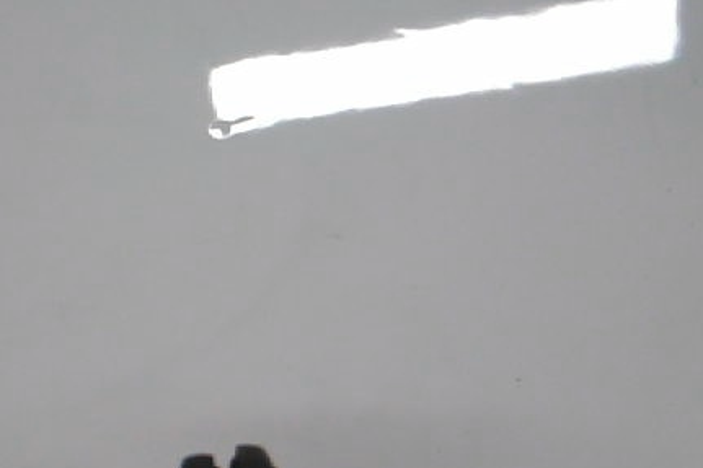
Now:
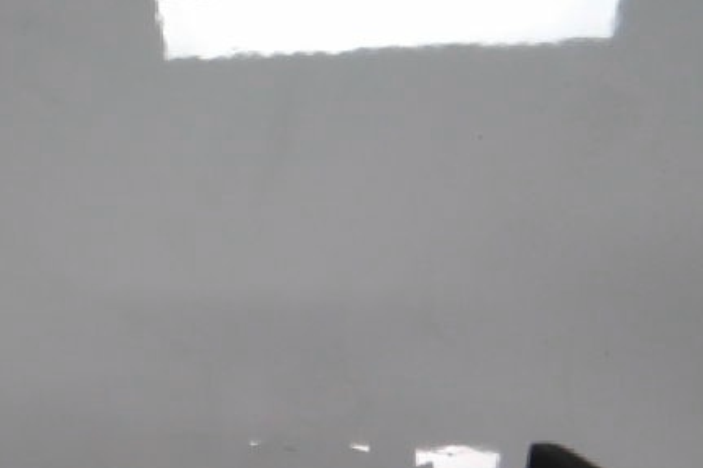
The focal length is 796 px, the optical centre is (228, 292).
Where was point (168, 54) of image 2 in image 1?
out of view
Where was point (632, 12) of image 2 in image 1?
out of view
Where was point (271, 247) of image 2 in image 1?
[297, 22]
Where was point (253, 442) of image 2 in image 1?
[294, 230]
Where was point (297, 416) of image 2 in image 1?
[341, 195]
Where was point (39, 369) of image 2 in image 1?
[60, 184]
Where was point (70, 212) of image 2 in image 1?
[84, 22]
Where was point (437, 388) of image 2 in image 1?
[499, 143]
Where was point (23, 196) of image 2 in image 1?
[36, 14]
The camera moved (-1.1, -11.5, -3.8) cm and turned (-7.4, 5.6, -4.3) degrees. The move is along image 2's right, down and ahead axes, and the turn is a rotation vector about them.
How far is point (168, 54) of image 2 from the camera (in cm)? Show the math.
Same point in image 1: out of view, so can't triangulate
Depth ≈ 32.1 cm
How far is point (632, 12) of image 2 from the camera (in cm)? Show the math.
Same point in image 1: out of view, so can't triangulate
Depth ≈ 30.2 cm
